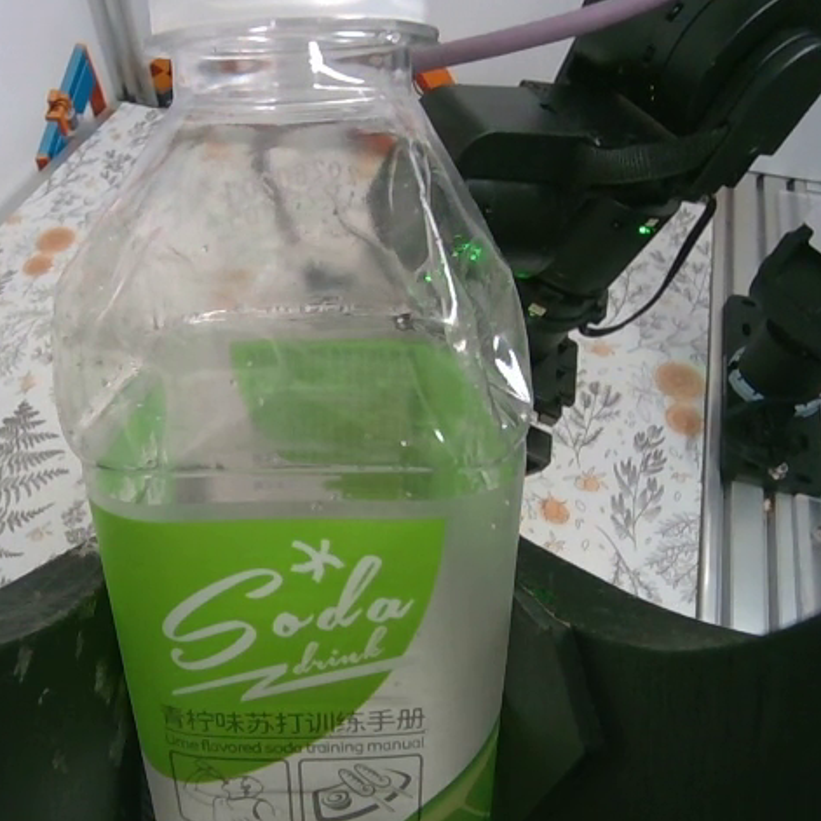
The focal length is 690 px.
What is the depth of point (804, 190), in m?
0.708
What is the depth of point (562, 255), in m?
0.279
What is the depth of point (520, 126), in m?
0.231
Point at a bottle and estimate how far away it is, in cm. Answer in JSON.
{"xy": [293, 398], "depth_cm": 7.1}
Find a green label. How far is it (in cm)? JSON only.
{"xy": [262, 630], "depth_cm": 7.6}
